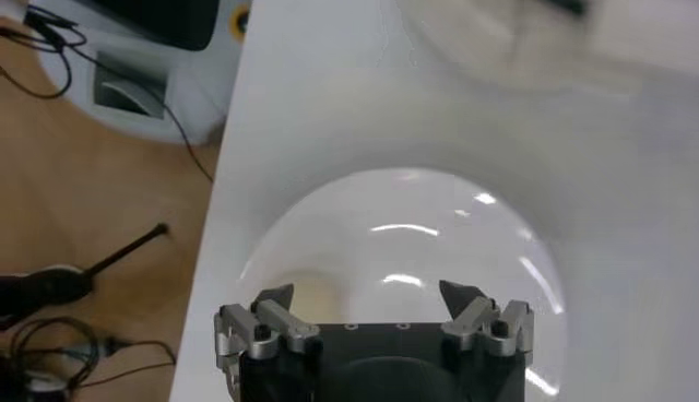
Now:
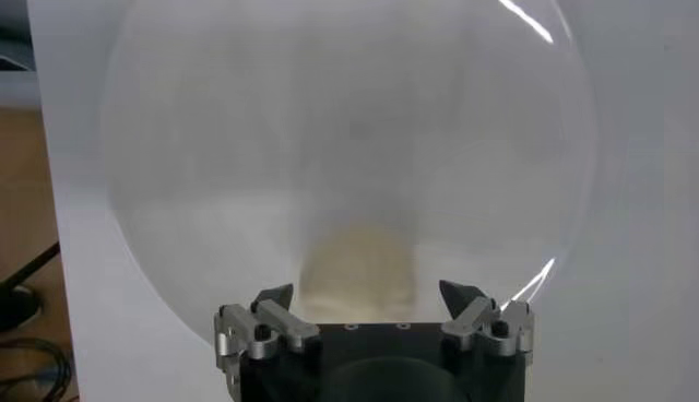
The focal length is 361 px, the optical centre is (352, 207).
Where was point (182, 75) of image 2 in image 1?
[297, 255]
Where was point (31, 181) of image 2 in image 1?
[118, 188]
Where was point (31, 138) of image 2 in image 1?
[130, 153]
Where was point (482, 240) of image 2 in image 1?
out of view
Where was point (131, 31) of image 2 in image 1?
[275, 227]
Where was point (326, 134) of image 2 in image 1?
[377, 309]
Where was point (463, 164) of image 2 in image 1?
hidden
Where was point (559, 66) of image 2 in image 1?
[550, 312]
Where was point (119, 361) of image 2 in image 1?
out of view
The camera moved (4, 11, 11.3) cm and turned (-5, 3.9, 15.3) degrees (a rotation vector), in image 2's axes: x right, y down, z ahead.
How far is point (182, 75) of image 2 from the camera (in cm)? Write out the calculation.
In image 1: (297, 255)
Lens distortion: small
With the camera's turn undone = (297, 255) rotated by (5, -3.9, -15.3) degrees = (283, 240)
Disparity in y = 240 - 75 = 165 px
Pixels from centre = 240 - 207 = 33 px
Depth = (focal length * move down - pixels from centre * move ahead) / disparity = (361 * 11 - 33 * 11.3) / 165 = (3971 - 372.9) / 165 = 3598.1 / 165 = 21.8 cm
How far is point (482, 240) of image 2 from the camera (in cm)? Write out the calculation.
In image 1: out of view, so can't triangulate
Depth by eye ~ 26.3 cm
